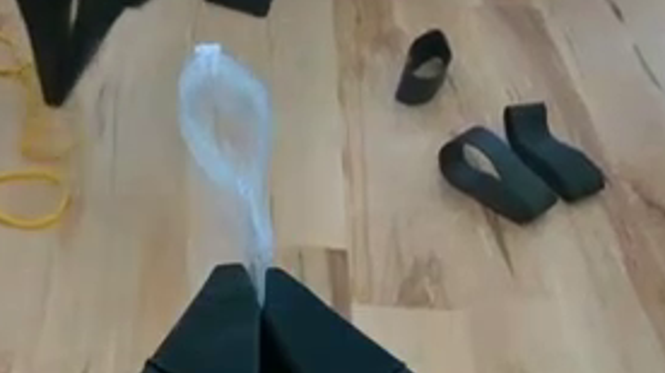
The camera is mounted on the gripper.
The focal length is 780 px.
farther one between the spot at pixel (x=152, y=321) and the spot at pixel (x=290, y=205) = The spot at pixel (x=290, y=205).
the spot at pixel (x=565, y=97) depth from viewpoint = 46.6 cm.
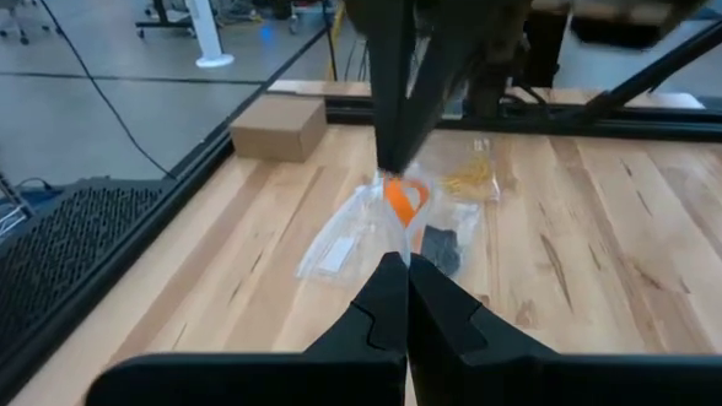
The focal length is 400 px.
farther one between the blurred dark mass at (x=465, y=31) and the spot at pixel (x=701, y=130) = The spot at pixel (x=701, y=130).
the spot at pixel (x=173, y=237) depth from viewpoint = 44.8 cm.
